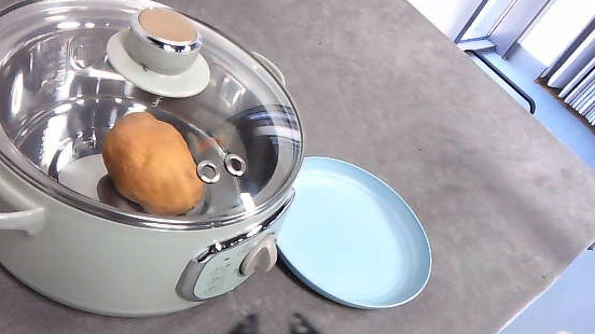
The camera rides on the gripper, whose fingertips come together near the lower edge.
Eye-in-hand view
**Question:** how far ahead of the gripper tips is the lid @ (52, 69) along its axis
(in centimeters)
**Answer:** 28.1

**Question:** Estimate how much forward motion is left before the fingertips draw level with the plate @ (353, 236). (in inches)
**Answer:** 15.4

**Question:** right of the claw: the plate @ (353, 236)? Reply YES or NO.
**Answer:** YES

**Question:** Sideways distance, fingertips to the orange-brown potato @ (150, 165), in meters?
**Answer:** left: 0.092

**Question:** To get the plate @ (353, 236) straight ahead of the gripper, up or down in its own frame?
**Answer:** down

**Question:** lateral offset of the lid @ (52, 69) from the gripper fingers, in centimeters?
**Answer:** left: 17.0

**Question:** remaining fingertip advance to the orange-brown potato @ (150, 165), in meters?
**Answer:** 0.243

